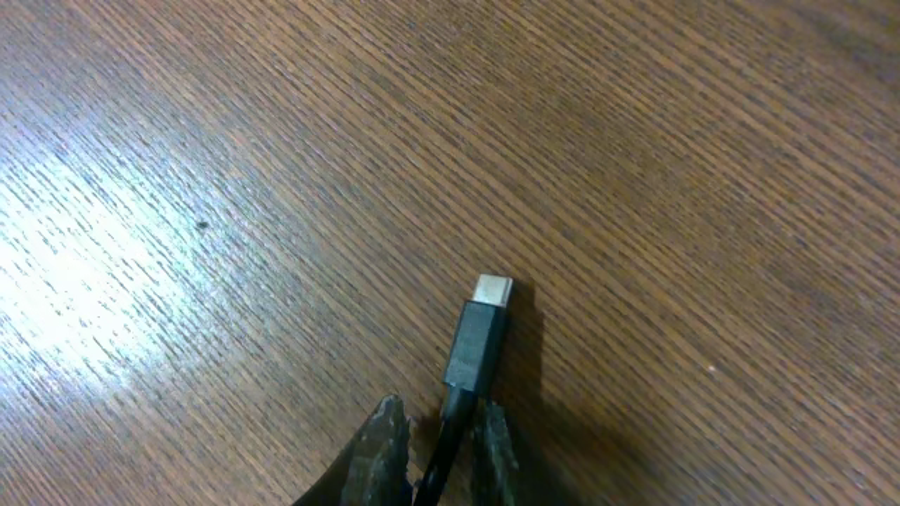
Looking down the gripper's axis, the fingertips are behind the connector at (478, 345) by 0.6 cm.
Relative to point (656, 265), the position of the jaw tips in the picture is lower.
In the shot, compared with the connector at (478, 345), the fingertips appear lower.
